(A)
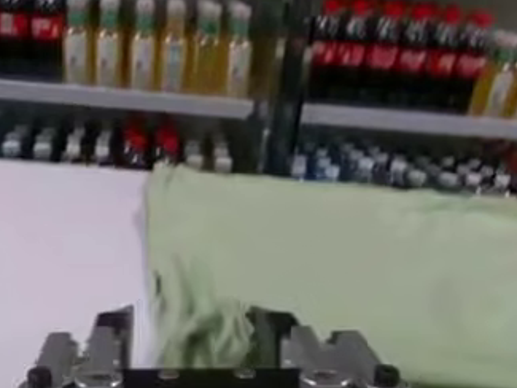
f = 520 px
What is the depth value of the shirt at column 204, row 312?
310 millimetres

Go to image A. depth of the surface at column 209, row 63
1184 millimetres

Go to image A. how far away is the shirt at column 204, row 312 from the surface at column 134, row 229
114 millimetres

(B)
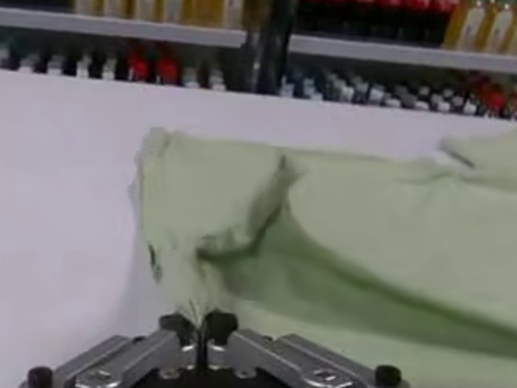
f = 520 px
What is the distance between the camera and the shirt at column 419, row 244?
408 millimetres

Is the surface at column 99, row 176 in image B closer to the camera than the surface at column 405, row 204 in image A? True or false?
true

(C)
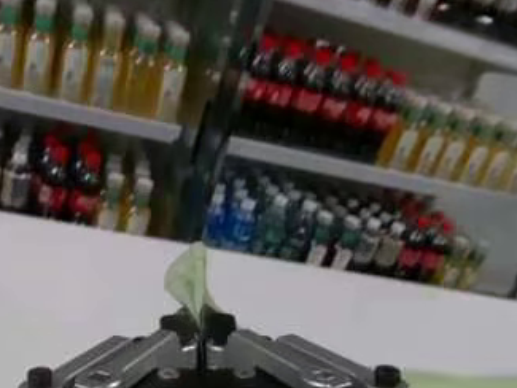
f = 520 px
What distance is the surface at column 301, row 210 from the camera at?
1360 millimetres

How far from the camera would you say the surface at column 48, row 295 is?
356 millimetres

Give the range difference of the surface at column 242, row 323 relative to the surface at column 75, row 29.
-635 millimetres

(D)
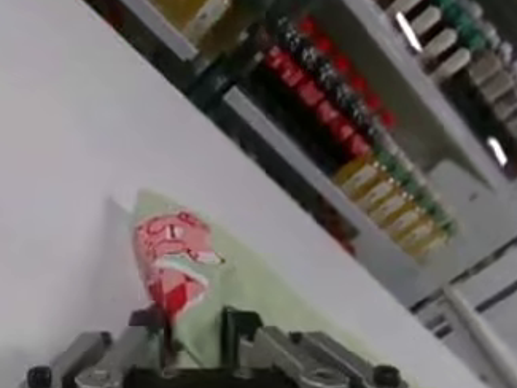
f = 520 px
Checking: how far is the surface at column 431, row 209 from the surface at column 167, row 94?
1284 millimetres

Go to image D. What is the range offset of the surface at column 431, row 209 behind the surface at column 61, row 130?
1348 millimetres

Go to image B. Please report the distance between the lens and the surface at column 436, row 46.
1451 millimetres

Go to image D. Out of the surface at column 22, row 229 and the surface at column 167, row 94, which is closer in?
the surface at column 22, row 229

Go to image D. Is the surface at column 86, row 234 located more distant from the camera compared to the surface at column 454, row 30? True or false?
false

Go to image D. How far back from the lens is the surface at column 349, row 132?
1450 millimetres

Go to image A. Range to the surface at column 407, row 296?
375 millimetres

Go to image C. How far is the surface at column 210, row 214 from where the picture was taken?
1276 millimetres

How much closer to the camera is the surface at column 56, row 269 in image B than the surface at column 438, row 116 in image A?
968 millimetres

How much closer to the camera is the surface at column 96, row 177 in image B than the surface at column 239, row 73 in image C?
654 millimetres

